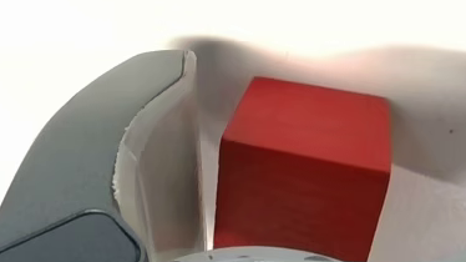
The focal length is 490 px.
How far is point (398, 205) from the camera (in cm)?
15.9
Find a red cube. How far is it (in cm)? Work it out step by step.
Location: (303, 150)
Opposite edges: (220, 161), (388, 178)
Size in pixels = sqrt((388 - 220)^2 + (178 - 161)^2) = 169 px
Physical size ≈ 3.9 cm
Distance from the camera = focal length * physical size / size in pixels = 490 * 3.9 / 169 = 11.3 cm
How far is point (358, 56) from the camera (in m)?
0.14
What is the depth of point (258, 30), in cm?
14.7
